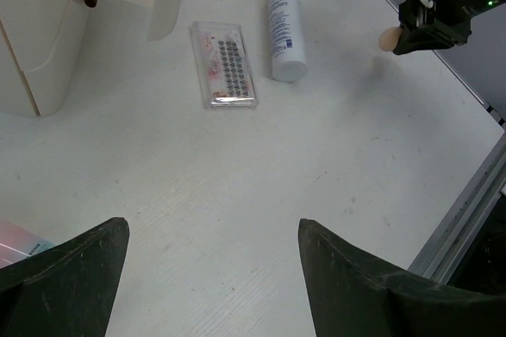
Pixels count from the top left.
the white bottle at (284, 16) along-axis offset from the gripper tips = 354 mm
the white bottle at (284, 16) side relative to gripper (left/right) = right
